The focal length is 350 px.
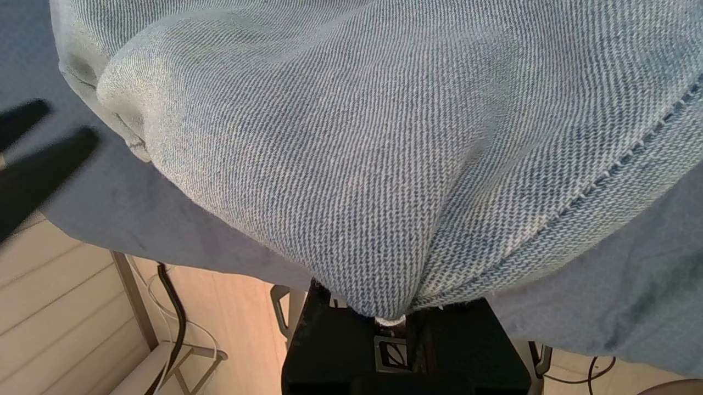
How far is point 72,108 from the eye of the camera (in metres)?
0.263

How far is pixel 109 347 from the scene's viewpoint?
1298 mm

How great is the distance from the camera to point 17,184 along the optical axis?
5.32 inches

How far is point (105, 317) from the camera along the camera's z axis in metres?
1.287

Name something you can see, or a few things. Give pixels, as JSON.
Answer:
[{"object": "denim", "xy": [379, 306]}]

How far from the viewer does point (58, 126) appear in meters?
0.277
